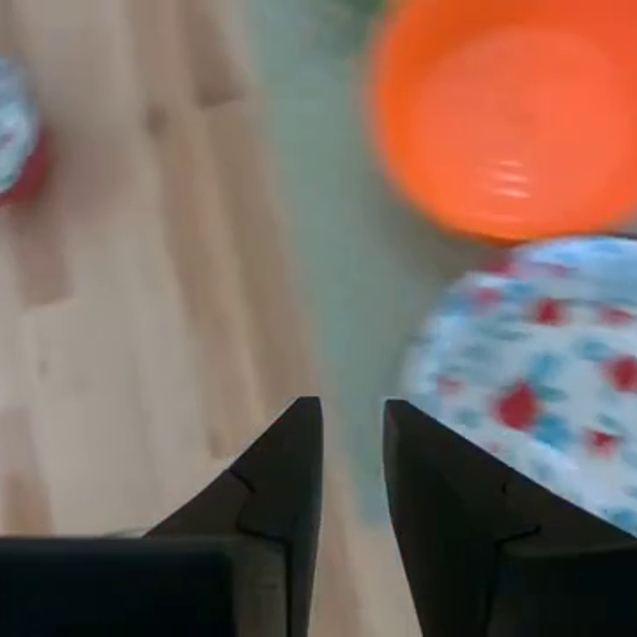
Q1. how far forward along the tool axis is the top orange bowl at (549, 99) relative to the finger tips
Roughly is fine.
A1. 15 cm

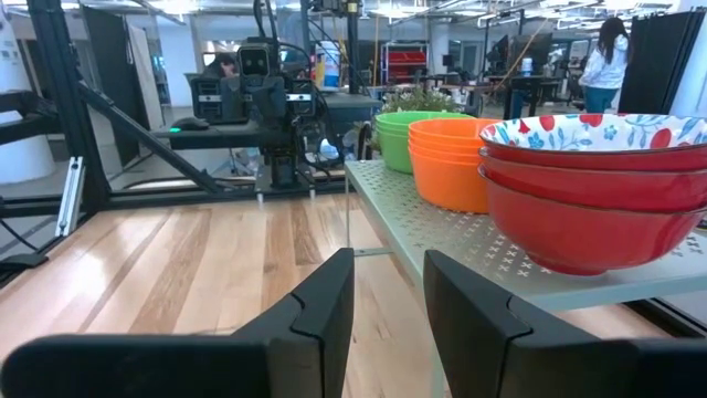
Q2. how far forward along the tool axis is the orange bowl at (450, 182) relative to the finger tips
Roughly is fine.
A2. 20 cm

